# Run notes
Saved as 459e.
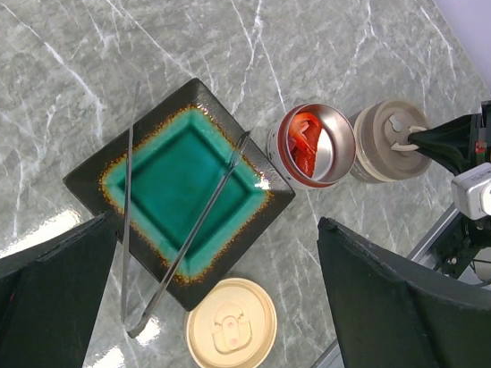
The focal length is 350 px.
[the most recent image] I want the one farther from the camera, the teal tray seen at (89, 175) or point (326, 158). point (326, 158)
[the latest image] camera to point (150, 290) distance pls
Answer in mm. 412
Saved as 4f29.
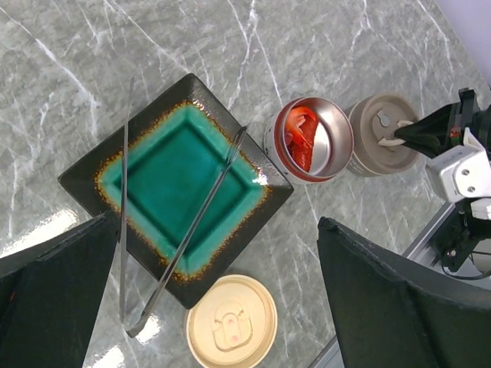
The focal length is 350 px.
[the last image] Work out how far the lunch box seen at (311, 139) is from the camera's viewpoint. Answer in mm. 486
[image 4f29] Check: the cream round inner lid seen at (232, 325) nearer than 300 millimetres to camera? no
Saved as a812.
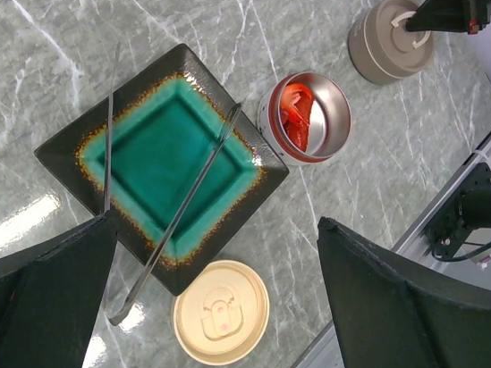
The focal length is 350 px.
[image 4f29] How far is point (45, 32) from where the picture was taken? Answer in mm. 397
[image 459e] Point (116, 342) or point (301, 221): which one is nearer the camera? point (116, 342)
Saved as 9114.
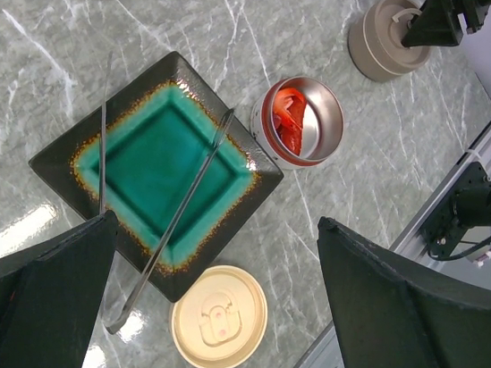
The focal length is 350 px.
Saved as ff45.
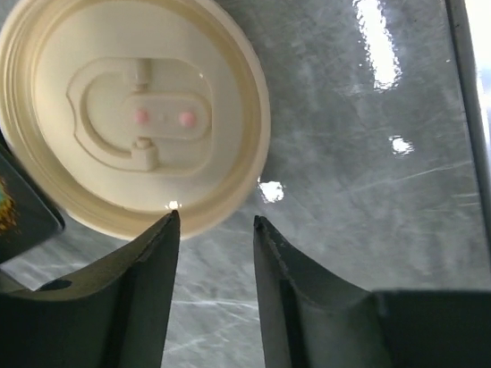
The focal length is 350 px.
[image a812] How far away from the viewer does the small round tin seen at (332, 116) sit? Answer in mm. 481
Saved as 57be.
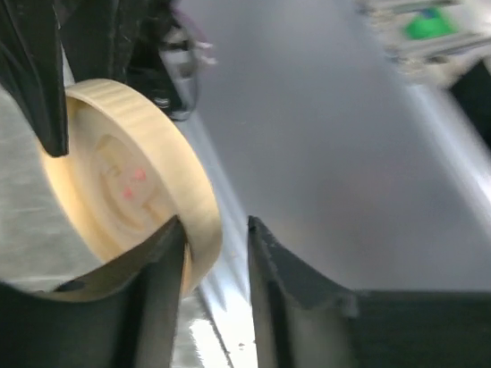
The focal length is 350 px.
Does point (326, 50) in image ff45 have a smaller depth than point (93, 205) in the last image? yes
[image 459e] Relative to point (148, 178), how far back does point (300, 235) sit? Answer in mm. 81
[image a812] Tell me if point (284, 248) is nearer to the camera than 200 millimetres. no
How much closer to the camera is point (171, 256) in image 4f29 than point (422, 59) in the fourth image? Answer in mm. 126
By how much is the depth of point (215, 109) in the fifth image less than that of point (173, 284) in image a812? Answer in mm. 223
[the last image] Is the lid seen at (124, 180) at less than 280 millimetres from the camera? yes
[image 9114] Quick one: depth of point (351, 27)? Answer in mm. 563
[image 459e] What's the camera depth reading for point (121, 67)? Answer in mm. 433
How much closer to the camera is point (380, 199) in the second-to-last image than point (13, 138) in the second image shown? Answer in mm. 201
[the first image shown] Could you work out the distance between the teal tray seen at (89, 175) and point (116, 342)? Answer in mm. 192
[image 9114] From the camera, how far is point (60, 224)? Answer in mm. 355
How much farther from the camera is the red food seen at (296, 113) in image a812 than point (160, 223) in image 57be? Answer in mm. 282
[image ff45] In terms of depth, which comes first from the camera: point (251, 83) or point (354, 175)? point (251, 83)
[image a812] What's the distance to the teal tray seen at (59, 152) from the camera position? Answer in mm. 336
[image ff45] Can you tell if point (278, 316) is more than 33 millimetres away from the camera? yes
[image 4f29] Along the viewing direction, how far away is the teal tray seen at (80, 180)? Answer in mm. 370
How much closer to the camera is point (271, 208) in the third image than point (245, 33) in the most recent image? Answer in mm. 113
